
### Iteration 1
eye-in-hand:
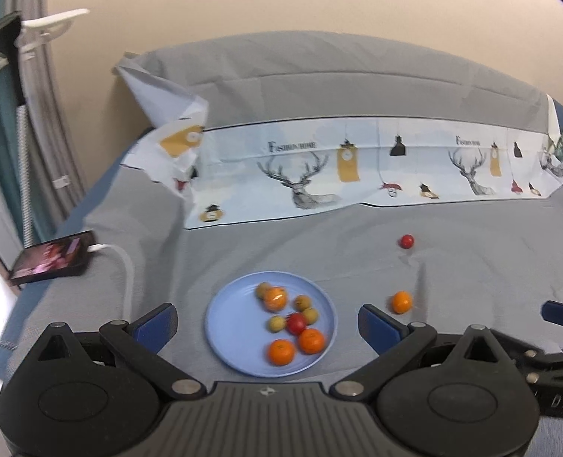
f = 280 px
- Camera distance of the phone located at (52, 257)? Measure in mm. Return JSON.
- {"result_mm": 275}
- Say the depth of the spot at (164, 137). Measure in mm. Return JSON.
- {"result_mm": 575}
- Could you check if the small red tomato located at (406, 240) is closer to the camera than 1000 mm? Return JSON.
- {"result": true}
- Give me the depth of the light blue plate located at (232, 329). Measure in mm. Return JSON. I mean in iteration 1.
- {"result_mm": 397}
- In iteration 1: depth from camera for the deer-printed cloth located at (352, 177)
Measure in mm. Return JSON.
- {"result_mm": 758}

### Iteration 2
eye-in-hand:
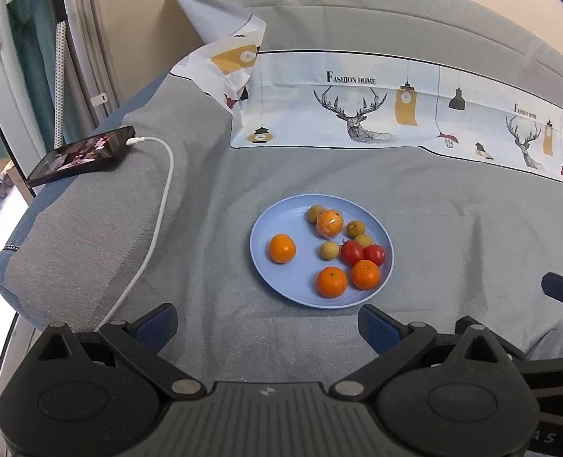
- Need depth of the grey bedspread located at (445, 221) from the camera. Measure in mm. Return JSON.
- {"result_mm": 427}
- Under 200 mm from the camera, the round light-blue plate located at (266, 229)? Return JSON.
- {"result": false}
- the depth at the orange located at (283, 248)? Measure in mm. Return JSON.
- {"result_mm": 351}
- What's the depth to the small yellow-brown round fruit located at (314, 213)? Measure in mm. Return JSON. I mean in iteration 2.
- {"result_mm": 404}
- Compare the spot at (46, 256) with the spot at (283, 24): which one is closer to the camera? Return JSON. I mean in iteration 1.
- {"result": "spot at (46, 256)"}
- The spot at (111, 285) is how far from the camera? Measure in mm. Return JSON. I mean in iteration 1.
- {"result_mm": 291}
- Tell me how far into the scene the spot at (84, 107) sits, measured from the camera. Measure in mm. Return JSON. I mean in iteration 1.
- {"result_mm": 714}
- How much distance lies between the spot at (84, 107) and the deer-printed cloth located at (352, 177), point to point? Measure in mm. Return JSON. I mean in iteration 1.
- {"result_mm": 922}
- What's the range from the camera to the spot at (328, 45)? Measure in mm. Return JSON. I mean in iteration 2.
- {"result_mm": 555}
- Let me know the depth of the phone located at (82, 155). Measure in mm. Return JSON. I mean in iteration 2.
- {"result_mm": 254}
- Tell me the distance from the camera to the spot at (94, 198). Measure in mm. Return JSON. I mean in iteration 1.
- {"result_mm": 417}
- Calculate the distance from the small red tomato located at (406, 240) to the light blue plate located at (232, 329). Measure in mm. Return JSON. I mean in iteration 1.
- {"result_mm": 390}
